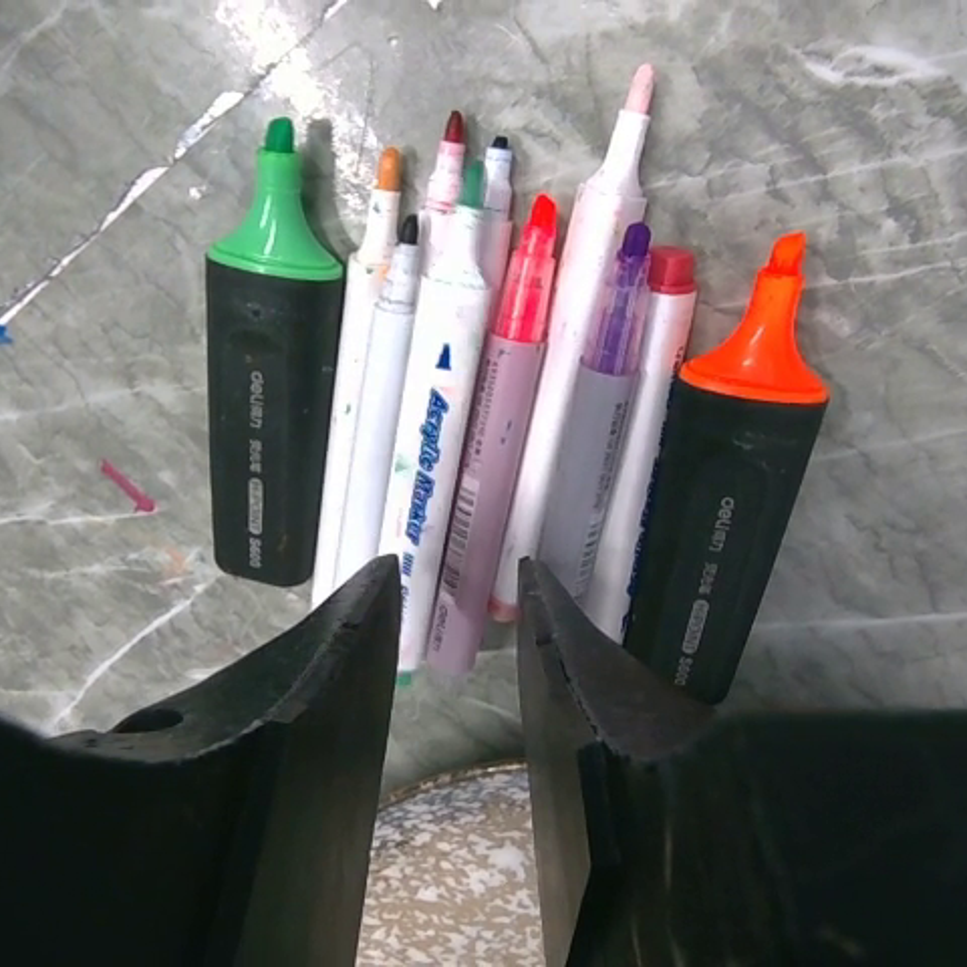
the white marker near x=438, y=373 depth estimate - 14.9 cm.
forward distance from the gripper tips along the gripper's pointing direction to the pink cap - 3.6 cm.
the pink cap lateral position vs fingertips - 3.9 cm right.
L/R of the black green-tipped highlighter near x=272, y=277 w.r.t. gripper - Left.
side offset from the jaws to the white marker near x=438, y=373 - 0.3 cm left.
